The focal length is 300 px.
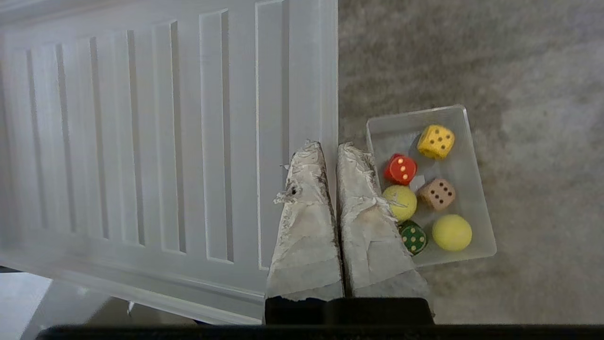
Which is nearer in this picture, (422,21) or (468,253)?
(468,253)

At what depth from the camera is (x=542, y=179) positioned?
1.963ft

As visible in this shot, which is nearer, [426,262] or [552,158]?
[426,262]

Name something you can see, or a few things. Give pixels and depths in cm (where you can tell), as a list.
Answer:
- flat ribbed lid (165, 131)
- yellow die (435, 141): 56.1 cm
- green die (414, 237): 54.1 cm
- clear box (477, 181)
- brown die (438, 194): 55.1 cm
- red die (400, 169): 55.8 cm

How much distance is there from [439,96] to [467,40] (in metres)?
0.139

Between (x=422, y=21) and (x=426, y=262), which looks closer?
(x=426, y=262)

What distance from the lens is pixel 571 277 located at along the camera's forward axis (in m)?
0.575

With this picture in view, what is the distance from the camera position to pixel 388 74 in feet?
2.102

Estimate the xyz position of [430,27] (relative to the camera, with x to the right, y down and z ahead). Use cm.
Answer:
(27.3, -31.3, 64.9)

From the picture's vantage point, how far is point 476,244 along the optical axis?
53.3 centimetres

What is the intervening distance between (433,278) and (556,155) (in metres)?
0.350

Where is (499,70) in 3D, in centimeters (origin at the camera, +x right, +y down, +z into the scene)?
(40.8, -21.4, 62.9)

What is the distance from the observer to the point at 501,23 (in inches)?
25.27

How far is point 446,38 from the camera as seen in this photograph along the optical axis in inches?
25.34

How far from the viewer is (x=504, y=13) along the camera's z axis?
0.644m

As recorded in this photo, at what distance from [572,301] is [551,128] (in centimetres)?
33.3

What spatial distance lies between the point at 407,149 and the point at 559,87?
0.341m

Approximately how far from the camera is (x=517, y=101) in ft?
2.030
